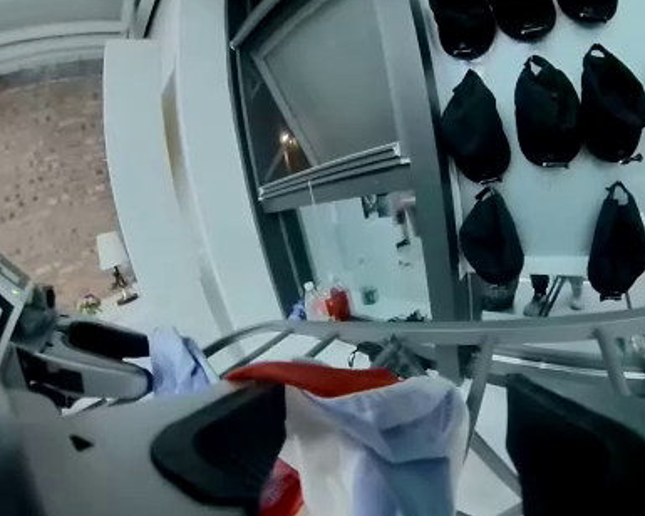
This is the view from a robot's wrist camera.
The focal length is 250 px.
Between point column 287, row 77 and point column 453, row 101, the greater distance from the camera belongs to point column 287, row 77.
The vector from point column 260, row 86 to point column 287, row 77 has a length of 14.8 cm.
The direct distance between point column 232, row 175 and point column 536, row 374 works out to 144.6 cm.
Seen from the camera, point column 232, row 175 lies at a depth of 119.5 cm.
Of point column 367, row 113 and point column 536, row 374, the more distant from the viewpoint is point column 367, row 113.
Looking through the camera, point column 260, row 86 is about 115.4 cm away.
The camera is separated from point column 312, row 299 by 104.6 cm.
